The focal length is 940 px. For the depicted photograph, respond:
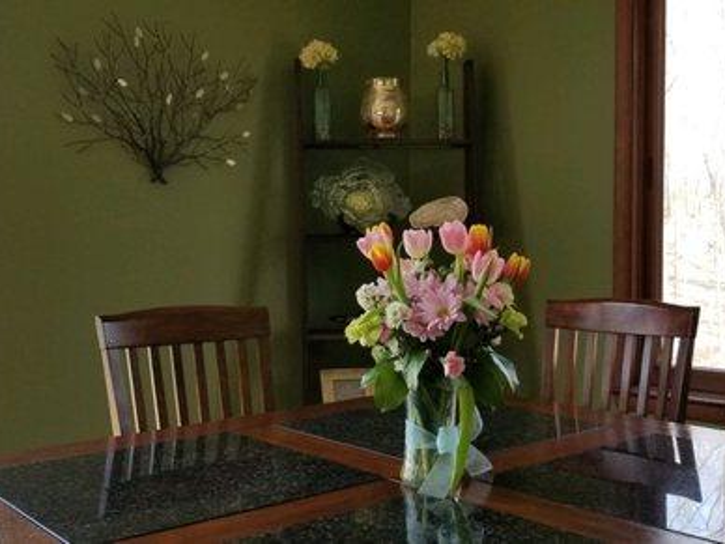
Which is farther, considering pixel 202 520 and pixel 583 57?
pixel 583 57

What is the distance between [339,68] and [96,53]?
91cm

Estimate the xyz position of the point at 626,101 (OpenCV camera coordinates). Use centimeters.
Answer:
(81, -52, 285)

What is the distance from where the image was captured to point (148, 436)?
1.69 metres

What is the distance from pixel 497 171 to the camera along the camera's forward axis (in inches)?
129

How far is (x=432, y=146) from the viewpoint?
3.20 m

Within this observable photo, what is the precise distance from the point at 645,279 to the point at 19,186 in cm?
187

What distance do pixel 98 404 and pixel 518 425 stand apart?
5.10 ft

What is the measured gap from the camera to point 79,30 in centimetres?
277

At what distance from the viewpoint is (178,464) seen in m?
1.48

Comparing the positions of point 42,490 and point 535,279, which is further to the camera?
point 535,279

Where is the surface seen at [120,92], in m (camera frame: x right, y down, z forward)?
(-0.73, -0.54, 2.86)

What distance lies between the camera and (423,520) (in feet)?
3.84

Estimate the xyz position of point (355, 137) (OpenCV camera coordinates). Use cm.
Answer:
(-2, -49, 340)

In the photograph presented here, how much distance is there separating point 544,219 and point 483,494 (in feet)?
6.36

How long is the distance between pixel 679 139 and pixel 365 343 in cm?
188

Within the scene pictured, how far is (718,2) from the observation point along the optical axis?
2.73m

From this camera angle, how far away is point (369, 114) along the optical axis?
10.4 ft

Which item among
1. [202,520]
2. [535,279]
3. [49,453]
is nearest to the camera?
[202,520]

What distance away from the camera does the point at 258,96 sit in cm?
315

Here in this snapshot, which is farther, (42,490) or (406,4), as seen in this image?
(406,4)

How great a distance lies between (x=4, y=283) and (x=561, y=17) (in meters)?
1.89

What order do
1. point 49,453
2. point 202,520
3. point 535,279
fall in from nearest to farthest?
point 202,520, point 49,453, point 535,279
